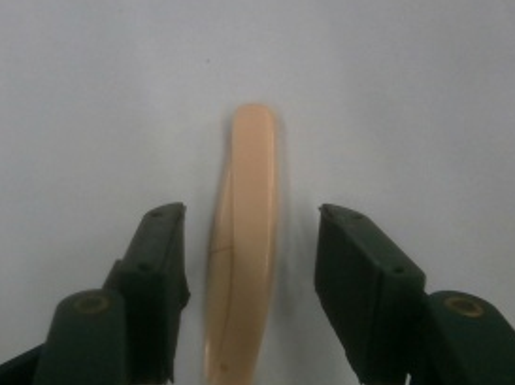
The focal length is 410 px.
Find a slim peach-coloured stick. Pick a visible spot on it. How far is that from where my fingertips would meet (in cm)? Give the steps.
Where the fingertips would meet: at (246, 231), depth ~ 11.2 cm
Slim peach-coloured stick: at (244, 255), depth ~ 10.5 cm
Forward = object depth - fingertip depth = 10.5 - 11.2 = -0.7 cm
Right of the fingertips ~ -0.1 cm
Down from the fingertips ~ 0.6 cm
Total distance = sqrt(forward**2 + right**2 + down**2) = sqrt((-0.7)**2 + (-0.1)**2 + 0.6**2) = 0.9 cm
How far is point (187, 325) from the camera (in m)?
0.113
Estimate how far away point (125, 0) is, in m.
0.122
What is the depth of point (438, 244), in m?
0.112
